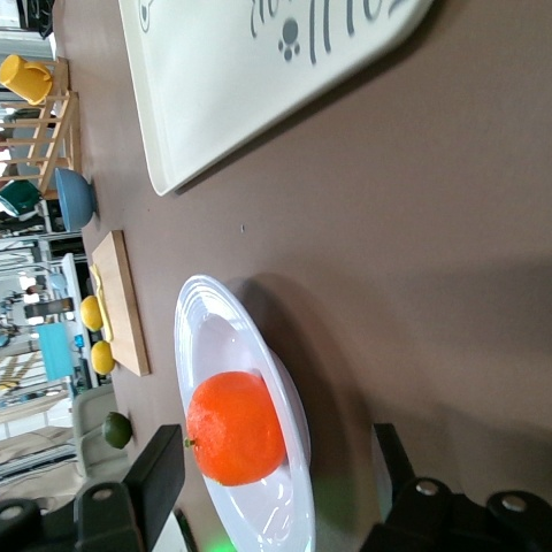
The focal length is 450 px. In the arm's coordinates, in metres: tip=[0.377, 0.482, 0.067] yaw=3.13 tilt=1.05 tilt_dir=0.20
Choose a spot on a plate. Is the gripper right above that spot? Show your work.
Plate: at (266, 516)
Where the gripper would land: (411, 387)
Offset right in the image ≈ -0.103 m
Offset up in the image ≈ -0.147 m
Image right, in the arm's axes = (cos(yaw), sin(yaw)) = (cos(3.13), sin(3.13)) = (-1.000, 0.012)
Image up, in the arm's axes = (-sin(yaw), cos(yaw)) = (-0.012, -1.000)
Move = offset right × image right + offset up × image up = -0.103 × (-1.000, 0.012) + (-0.147) × (-0.012, -1.000) = (0.105, 0.146) m
New position = tip + move = (0.377, 0.482) + (0.105, 0.146) = (0.482, 0.628) m
Length of the move = √(0.105² + 0.146²) = 0.180 m
Lined up (within 0.02 m)? 0.180 ≥ 0.02, so no
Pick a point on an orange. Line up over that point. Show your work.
Orange: at (236, 437)
Where the gripper would land: (411, 387)
Offset right in the image ≈ -0.088 m
Offset up in the image ≈ -0.062 m
Image right, in the arm's axes = (cos(yaw), sin(yaw)) = (cos(3.13), sin(3.13)) = (-1.000, 0.012)
Image up, in the arm's axes = (-sin(yaw), cos(yaw)) = (-0.012, -1.000)
Move = offset right × image right + offset up × image up = -0.088 × (-1.000, 0.012) + (-0.062) × (-0.012, -1.000) = (0.089, 0.061) m
New position = tip + move = (0.377, 0.482) + (0.089, 0.061) = (0.466, 0.543) m
Length of the move = √(0.089² + 0.061²) = 0.108 m
Lined up before the move (within 0.02 m)? 0.108 ≥ 0.02, so no
